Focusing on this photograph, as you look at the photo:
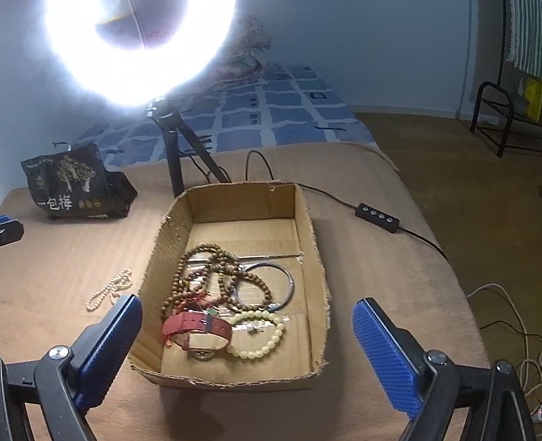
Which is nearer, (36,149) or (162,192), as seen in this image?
(162,192)

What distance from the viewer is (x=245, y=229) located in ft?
1.302

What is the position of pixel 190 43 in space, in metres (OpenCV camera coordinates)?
(-0.088, -0.205, 0.261)

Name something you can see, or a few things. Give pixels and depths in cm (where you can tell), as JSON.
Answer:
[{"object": "cardboard box", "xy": [314, 265], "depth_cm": 28.9}, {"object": "metal bangle", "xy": [279, 279]}, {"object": "red-strap watch", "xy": [197, 329], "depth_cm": 22.0}, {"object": "pale bead bracelet", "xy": [265, 338]}]

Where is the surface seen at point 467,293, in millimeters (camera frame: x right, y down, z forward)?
(592, 215, 650)

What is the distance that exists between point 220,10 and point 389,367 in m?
0.327

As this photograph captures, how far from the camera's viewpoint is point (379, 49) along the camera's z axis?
4.439 feet

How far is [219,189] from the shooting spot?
384mm

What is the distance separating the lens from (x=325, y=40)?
52.33 inches

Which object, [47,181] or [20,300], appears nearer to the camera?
[20,300]

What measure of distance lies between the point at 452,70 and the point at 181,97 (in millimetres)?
1750

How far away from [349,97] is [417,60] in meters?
0.559

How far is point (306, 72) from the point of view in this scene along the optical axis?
1.232 metres

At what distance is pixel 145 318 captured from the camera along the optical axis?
0.798ft

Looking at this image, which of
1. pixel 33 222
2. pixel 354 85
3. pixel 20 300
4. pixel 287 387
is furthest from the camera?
pixel 354 85

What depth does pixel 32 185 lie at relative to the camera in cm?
40.8

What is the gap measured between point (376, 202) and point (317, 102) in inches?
22.54

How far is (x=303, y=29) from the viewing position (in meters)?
1.285
